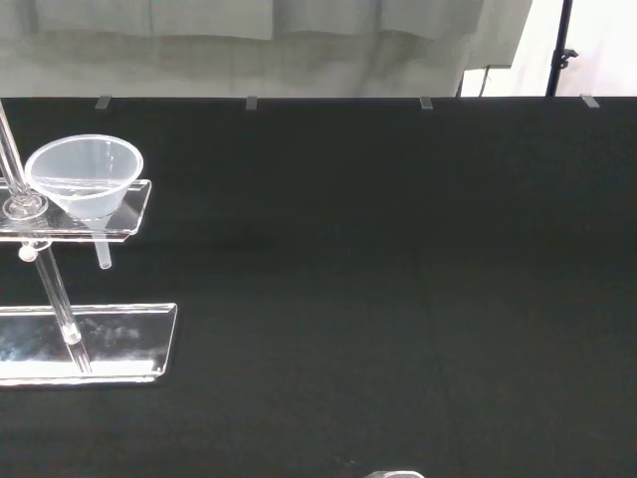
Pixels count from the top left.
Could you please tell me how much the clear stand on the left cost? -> I'm sorry, but the photo doesn't show what the stand cost, so I can't tell.
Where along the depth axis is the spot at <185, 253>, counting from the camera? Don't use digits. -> seven hundred forty-three millimetres
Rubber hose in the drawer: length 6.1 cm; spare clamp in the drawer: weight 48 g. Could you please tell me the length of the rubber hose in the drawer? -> 6.1 cm
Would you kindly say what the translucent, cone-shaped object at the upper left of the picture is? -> It is a plastic funnel.
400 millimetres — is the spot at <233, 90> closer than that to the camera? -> no
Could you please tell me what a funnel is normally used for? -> Pouring liquids into narrow openings
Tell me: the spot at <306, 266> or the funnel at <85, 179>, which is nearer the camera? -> the funnel at <85, 179>
